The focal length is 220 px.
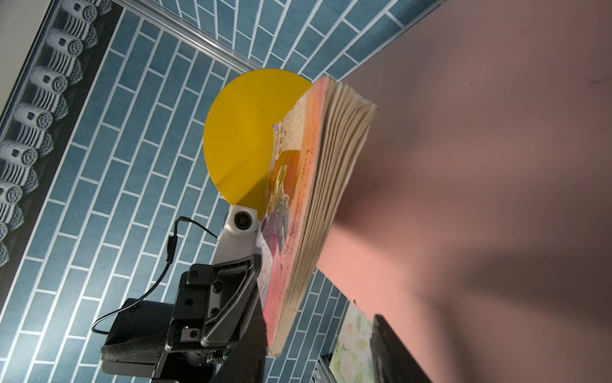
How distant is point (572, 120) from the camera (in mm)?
75

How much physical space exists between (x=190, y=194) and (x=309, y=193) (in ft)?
1.926

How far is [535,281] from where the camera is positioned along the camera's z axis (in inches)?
2.75

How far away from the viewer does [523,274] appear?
73 mm

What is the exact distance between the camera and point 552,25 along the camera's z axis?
0.296ft

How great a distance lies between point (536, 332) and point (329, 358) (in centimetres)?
84.5

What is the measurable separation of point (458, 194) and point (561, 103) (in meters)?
0.044

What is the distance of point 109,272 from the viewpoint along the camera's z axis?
0.547 m

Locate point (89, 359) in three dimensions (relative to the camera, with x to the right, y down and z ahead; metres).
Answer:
(-0.519, 0.374, 0.542)

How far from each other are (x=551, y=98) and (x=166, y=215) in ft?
2.227

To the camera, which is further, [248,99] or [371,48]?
[371,48]

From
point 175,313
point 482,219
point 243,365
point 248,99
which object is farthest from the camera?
point 248,99

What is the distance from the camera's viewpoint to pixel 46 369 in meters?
0.516

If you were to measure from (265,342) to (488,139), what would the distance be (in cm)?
12.6

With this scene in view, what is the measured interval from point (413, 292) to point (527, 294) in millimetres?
43

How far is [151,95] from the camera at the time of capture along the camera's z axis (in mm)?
560

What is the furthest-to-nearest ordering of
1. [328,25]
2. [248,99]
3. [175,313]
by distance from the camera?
1. [328,25]
2. [248,99]
3. [175,313]

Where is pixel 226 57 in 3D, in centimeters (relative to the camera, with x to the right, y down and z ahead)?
(-20.5, -32.4, 59.3)

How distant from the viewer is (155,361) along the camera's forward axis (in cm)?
22.0

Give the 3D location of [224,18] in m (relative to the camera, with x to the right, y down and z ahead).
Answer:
(-0.173, -0.342, 0.487)

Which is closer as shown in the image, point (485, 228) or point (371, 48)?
point (485, 228)

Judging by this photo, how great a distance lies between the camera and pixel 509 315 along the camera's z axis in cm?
7.3

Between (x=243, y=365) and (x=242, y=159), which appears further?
(x=242, y=159)
